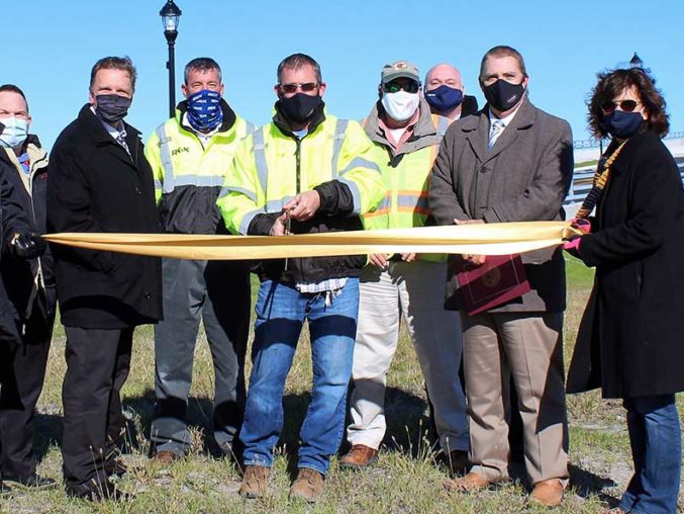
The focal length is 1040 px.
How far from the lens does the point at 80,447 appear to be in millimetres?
5439

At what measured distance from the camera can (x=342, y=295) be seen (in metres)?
5.64

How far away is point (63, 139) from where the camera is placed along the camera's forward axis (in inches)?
215

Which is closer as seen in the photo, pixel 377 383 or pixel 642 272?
pixel 642 272

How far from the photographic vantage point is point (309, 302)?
222 inches

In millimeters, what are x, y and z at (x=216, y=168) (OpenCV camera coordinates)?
(-782, -552, 6464)

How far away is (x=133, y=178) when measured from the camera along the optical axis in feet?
18.4

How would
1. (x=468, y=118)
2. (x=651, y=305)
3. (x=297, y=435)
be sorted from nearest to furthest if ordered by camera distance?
(x=651, y=305)
(x=468, y=118)
(x=297, y=435)

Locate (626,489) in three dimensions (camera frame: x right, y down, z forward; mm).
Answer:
(1447, 1178, 5341)

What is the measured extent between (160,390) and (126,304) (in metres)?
1.23

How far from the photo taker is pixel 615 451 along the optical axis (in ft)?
21.3

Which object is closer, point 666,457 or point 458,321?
point 666,457

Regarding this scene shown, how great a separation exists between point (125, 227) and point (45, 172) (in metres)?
0.81

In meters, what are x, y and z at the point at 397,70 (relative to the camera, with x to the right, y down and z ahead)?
(0.34, -1.14, 6.38)

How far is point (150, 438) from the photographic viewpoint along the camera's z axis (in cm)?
661

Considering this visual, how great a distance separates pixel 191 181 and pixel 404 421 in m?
2.37

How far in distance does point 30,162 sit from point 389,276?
7.39ft

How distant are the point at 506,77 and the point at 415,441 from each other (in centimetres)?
256

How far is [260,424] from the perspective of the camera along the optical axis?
563 cm

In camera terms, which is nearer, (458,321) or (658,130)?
(658,130)

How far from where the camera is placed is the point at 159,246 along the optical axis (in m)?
5.45

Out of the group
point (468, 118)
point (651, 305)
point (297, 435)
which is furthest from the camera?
point (297, 435)

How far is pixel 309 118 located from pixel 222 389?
2006 millimetres
